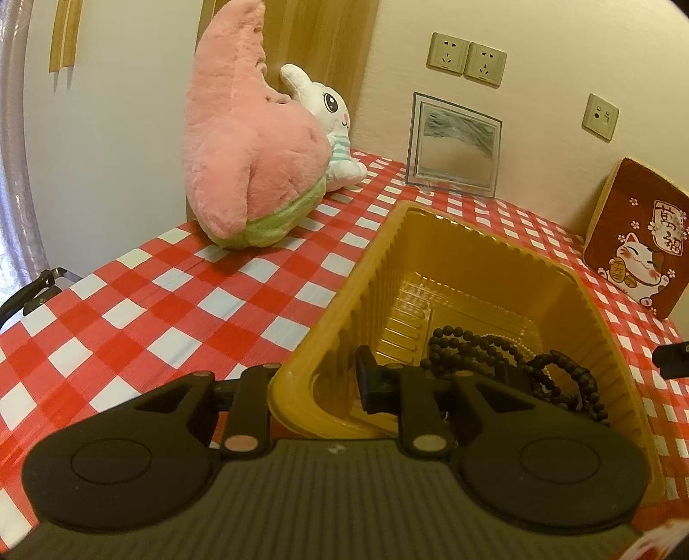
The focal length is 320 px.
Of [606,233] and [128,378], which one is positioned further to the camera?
[606,233]

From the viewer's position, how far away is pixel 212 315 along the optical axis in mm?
217

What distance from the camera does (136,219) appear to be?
0.400 m

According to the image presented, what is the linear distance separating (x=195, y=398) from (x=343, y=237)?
292 millimetres

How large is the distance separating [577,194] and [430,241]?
572mm

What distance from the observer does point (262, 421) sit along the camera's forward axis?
69 mm

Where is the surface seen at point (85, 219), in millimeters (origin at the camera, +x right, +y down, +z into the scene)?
(-491, -104, 480)

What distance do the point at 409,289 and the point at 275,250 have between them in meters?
0.133

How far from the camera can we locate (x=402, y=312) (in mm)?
264

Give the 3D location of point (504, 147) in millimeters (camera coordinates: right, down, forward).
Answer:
(376, -280, 609)

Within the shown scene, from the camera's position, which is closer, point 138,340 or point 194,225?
point 138,340

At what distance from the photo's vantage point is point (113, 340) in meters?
0.172

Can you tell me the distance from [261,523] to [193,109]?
0.938 ft

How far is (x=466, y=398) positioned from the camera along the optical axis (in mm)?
76

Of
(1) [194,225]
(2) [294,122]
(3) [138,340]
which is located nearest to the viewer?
(3) [138,340]

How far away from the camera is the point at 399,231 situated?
253 mm

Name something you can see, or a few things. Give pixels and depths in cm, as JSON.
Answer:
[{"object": "pink star plush", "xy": [246, 160], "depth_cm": 21.2}, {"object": "yellow plastic tray", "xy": [482, 241], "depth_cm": 28.4}]

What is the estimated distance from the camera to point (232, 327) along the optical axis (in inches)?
8.41
